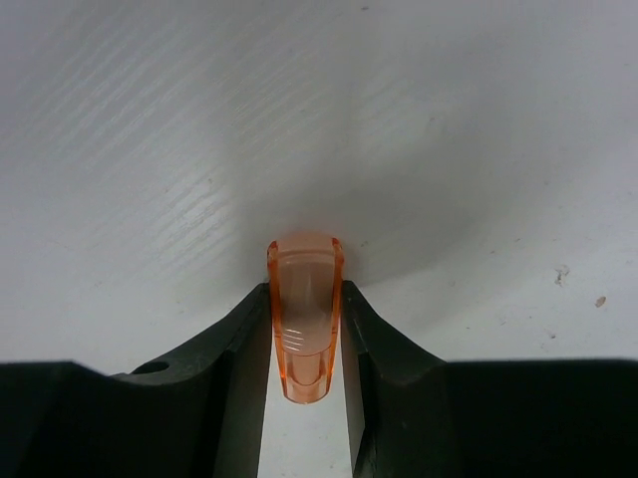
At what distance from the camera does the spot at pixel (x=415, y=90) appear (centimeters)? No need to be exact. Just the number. 12
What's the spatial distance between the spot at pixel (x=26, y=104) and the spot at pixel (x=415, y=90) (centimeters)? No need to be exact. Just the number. 11
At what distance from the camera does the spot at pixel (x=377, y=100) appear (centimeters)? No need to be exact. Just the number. 12
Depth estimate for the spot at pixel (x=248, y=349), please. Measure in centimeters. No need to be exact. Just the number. 9
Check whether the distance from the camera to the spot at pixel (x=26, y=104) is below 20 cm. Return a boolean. true
